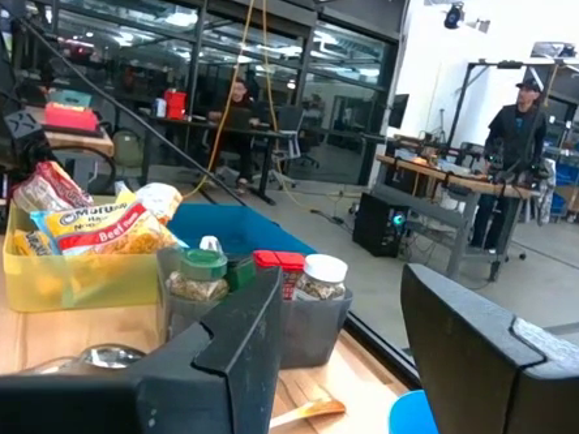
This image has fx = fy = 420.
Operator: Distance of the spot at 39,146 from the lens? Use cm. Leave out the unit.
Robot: 62.2
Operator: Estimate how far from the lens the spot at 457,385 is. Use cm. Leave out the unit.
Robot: 7.5
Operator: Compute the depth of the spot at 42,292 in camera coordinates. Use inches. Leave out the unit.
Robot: 18.0
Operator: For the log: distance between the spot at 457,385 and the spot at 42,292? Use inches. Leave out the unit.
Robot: 19.1
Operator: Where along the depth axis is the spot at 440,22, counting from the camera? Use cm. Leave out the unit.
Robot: 493.6
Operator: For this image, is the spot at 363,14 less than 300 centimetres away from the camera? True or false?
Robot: false
